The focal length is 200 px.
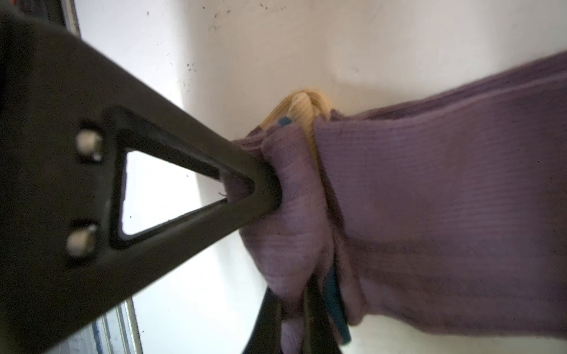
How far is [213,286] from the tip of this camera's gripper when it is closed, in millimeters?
77

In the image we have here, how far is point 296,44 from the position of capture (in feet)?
0.339

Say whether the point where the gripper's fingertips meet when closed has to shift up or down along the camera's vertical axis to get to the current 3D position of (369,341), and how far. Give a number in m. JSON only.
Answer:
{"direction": "down", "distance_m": 0.032}

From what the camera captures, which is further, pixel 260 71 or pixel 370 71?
pixel 260 71

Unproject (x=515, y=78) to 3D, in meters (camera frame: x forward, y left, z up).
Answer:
(0.068, -0.077, 0.030)

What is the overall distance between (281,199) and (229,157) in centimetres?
3.0

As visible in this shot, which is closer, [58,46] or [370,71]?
[58,46]

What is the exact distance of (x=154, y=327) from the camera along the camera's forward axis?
0.174 m

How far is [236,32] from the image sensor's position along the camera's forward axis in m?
0.117

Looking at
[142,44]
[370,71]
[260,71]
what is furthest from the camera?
[142,44]

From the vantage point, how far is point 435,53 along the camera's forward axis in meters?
0.079

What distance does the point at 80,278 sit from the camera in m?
0.041

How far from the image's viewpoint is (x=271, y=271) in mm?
79

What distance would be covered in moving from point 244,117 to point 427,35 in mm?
94

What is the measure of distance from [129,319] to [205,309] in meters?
0.100

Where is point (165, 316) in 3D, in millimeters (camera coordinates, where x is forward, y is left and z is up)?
(167, 105, -114)

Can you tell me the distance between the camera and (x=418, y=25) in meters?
0.081

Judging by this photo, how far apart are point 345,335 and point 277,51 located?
0.459 ft

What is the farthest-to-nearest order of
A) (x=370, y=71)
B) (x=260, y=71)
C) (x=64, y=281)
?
(x=260, y=71) > (x=370, y=71) > (x=64, y=281)

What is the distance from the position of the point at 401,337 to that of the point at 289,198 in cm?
8.6

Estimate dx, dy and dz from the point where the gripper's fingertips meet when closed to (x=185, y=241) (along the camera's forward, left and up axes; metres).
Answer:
(-0.036, 0.030, 0.031)

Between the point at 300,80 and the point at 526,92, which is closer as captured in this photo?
the point at 526,92

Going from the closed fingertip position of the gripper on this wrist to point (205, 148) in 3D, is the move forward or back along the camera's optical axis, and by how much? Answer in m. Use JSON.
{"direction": "back", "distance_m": 0.028}

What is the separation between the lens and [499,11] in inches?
2.81

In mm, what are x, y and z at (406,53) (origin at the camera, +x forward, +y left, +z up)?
(84, -49, 47)

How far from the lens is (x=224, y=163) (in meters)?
0.071

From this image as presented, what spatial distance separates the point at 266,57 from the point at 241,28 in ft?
0.081
